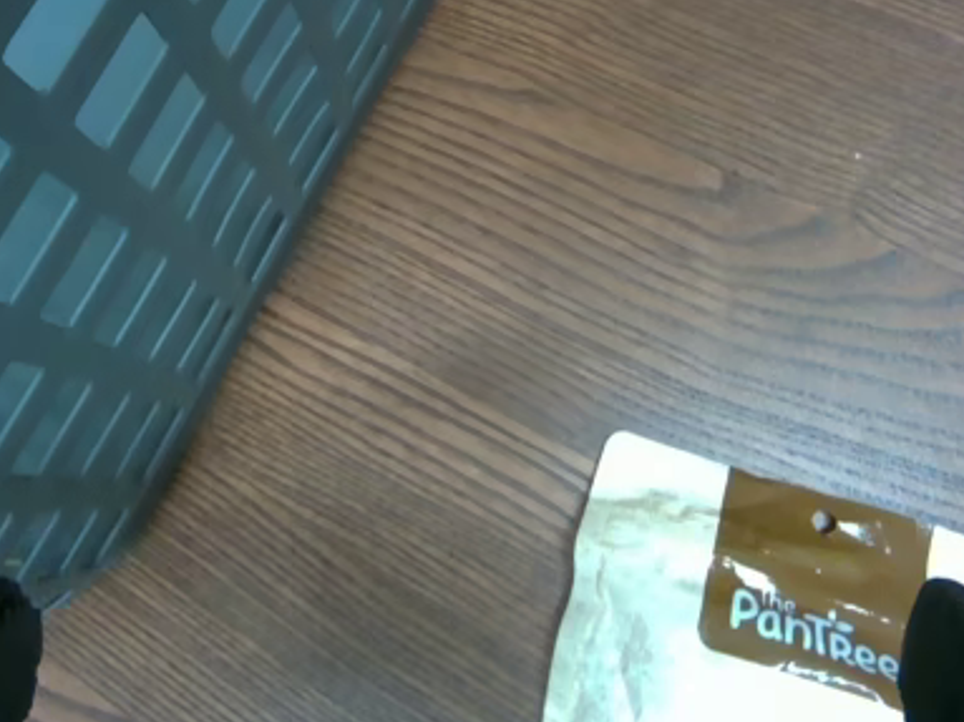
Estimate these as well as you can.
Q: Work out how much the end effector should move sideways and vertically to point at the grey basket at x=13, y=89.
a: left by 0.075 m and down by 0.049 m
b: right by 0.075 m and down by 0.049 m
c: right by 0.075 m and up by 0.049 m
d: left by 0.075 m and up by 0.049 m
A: d
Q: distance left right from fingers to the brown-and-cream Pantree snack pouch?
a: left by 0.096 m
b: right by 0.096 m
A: b
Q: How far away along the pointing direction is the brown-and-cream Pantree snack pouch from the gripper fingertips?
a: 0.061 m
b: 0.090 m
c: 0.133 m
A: c
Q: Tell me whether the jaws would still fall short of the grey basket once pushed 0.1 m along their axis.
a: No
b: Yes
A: a
